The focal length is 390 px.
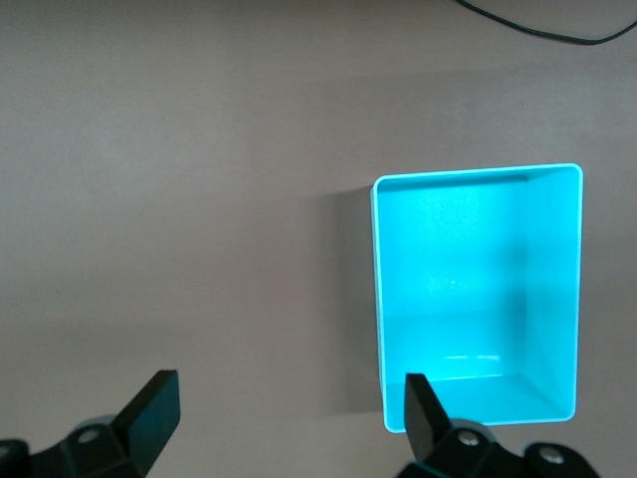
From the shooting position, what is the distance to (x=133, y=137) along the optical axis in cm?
50.7

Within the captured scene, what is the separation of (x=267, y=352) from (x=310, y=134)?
30.6cm

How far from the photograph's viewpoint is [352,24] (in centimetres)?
49.1

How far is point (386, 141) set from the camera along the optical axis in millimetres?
510

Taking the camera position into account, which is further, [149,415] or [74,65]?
[74,65]

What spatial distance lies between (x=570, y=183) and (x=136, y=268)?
55.8cm

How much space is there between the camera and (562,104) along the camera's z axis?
504 millimetres

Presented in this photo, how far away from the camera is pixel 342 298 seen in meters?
0.539

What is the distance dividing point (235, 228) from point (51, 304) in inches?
11.17

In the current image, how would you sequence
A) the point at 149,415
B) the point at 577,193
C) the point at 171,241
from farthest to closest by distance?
1. the point at 171,241
2. the point at 577,193
3. the point at 149,415

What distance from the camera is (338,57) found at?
49.6 cm

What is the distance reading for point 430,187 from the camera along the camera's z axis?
51.8 cm

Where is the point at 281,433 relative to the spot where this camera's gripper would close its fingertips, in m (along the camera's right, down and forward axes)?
(-0.048, 0.225, 0.401)

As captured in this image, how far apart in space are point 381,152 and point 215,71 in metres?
0.241

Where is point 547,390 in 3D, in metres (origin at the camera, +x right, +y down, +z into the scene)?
(0.298, 0.197, 0.501)

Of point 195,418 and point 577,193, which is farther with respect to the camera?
point 195,418

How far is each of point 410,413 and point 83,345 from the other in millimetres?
559

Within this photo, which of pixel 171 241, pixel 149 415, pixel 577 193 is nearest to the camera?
pixel 149 415

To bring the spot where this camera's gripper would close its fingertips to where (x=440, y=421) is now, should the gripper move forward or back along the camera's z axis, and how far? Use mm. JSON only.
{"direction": "back", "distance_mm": 49}

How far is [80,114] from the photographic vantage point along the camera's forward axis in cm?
50.3

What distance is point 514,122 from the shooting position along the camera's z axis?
0.509 m

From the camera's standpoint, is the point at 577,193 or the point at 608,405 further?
the point at 608,405

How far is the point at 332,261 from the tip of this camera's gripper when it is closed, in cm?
36.9

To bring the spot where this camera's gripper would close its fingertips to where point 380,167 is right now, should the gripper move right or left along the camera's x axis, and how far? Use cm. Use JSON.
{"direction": "right", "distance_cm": 9.1}

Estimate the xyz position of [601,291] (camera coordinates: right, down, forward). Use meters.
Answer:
(0.398, 0.072, 0.541)

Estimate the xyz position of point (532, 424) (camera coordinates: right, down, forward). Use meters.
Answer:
(0.318, 0.276, 0.572)

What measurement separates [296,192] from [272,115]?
0.346 feet
